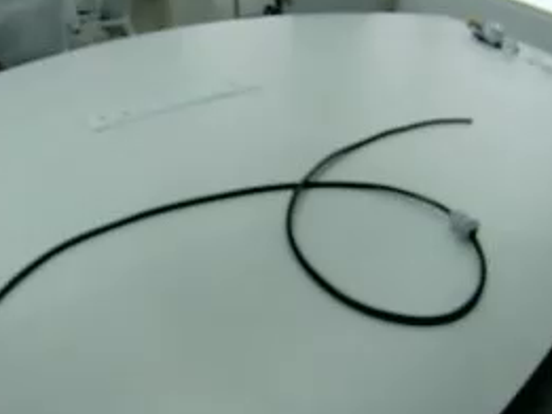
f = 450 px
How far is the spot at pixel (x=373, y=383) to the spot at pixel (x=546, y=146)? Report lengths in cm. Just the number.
59.7

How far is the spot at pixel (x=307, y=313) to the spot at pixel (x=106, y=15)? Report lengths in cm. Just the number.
301.9

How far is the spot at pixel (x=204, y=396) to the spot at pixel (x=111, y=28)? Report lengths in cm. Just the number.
307.7

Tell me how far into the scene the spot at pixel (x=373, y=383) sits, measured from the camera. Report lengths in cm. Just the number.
26.6

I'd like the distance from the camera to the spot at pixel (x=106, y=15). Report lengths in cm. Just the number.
272.3

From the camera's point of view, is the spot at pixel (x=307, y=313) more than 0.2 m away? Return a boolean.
True

